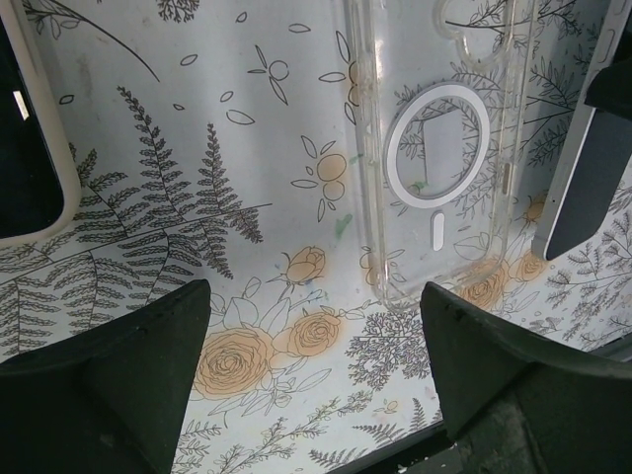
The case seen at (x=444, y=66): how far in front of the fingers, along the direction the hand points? ~73mm.
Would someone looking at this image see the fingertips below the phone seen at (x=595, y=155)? Yes.
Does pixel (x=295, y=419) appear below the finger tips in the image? Yes.
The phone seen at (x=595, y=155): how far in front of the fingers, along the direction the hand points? ~60mm.
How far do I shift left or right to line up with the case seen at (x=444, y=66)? 53mm right.
